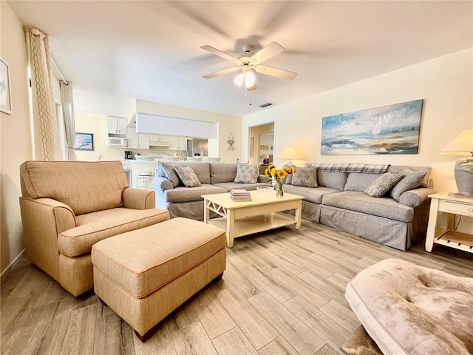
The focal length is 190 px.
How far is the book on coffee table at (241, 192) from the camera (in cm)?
229.1
